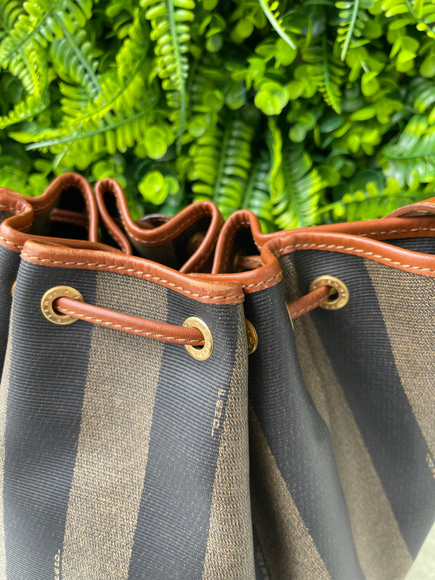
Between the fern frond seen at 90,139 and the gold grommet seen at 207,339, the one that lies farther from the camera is the fern frond.
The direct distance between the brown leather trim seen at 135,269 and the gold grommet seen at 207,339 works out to 1.7 inches.
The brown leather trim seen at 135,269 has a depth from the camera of 8.8 inches.
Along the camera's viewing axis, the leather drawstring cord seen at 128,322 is 8.7 inches out.
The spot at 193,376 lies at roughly 8.6 inches from the camera.
